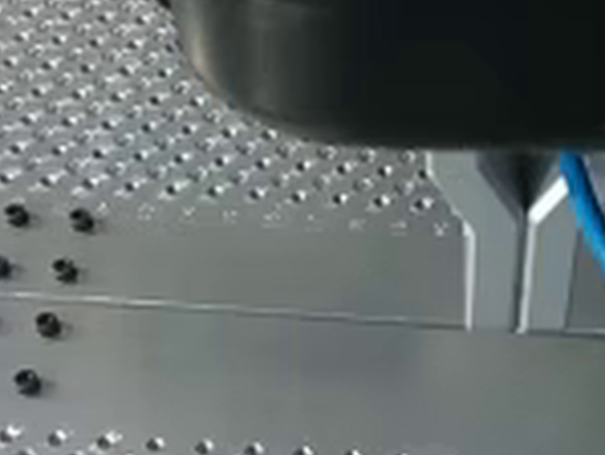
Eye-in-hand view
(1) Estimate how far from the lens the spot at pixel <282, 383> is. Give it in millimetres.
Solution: 522 millimetres
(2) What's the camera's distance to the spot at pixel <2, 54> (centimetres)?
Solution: 66.8 centimetres
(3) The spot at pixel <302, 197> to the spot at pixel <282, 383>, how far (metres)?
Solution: 0.107 metres
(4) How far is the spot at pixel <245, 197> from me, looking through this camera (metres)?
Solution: 0.594 metres
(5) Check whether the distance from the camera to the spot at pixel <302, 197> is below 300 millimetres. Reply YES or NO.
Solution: NO
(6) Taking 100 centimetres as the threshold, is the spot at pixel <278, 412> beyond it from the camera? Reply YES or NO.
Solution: NO
